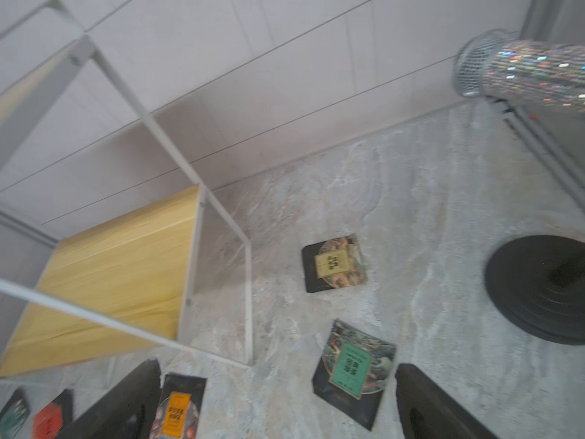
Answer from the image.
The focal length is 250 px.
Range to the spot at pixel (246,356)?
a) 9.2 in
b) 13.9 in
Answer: b)
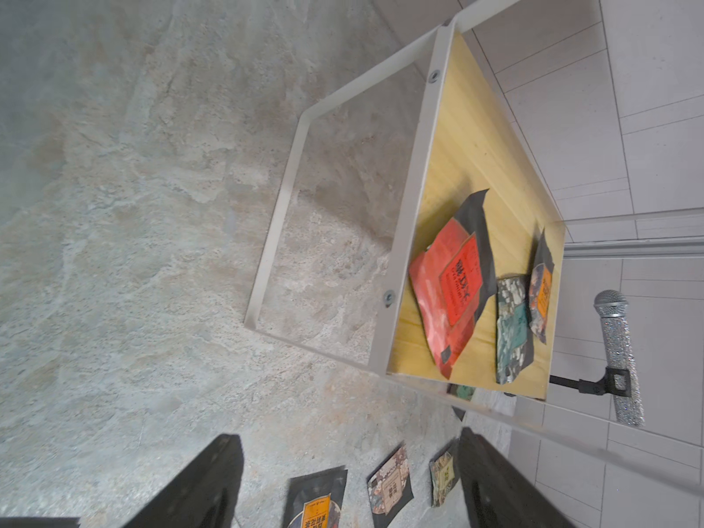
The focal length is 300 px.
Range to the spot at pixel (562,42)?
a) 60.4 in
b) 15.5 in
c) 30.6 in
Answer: b)
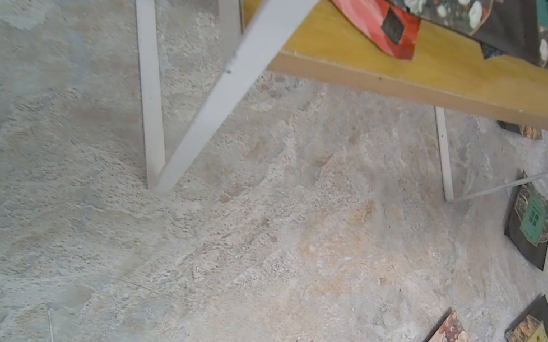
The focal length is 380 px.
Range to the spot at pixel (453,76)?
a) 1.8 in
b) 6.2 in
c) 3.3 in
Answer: b)
